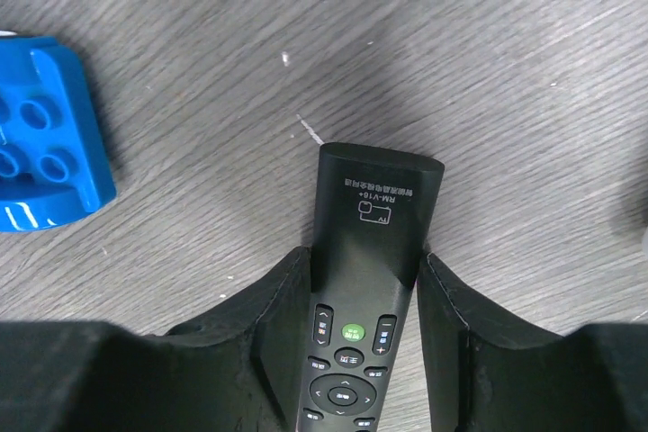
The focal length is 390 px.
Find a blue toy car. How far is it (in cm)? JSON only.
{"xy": [52, 184], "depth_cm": 12.4}
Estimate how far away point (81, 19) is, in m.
0.118
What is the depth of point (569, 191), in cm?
13.3
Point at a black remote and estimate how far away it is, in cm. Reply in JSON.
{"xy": [378, 184], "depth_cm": 12.2}
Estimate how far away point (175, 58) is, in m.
0.122
